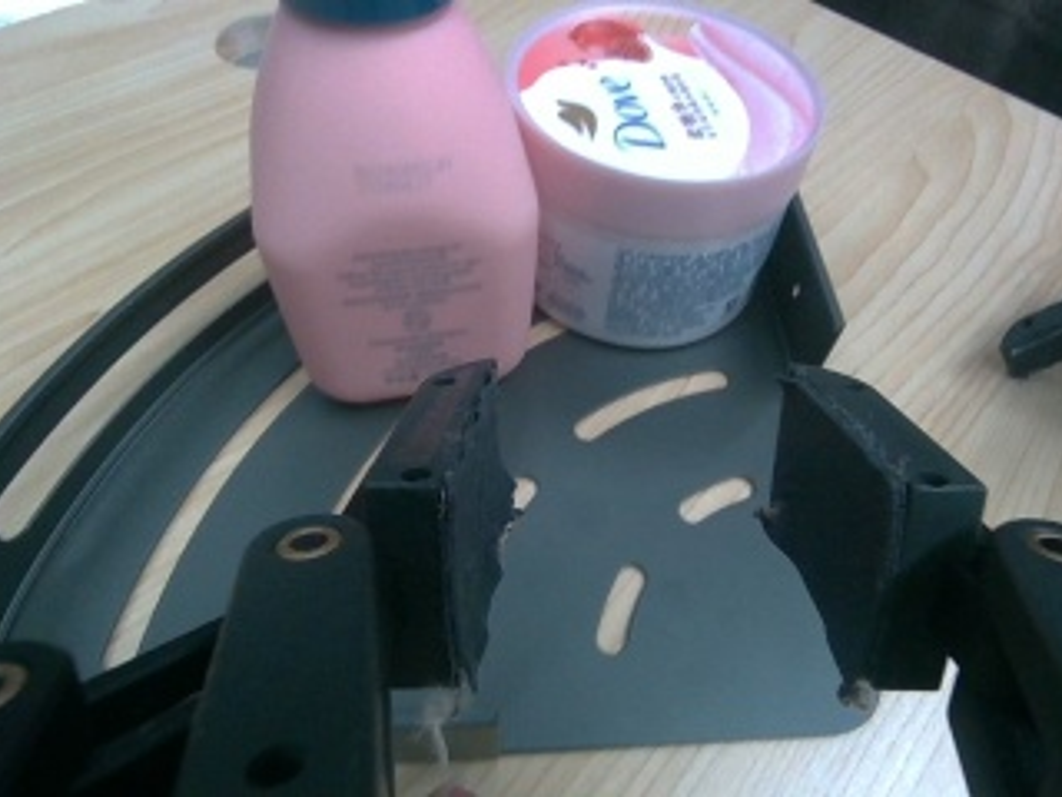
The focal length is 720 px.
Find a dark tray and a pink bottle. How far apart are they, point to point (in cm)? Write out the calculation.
Dark tray: pixel (701, 662), depth: about 18.6 cm
Pink bottle: pixel (383, 214), depth: about 16.1 cm
Offset across the image: about 13.3 cm
Depth offset = 18.6 - 16.1 = 2.5 cm
Straight-line distance = sqrt(offset across the image^2 + depth offset^2) = sqrt(13.3^2 + 2.5^2) = 13.5 cm
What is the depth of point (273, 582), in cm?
6.6
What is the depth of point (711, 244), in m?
0.207
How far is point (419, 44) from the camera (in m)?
0.148
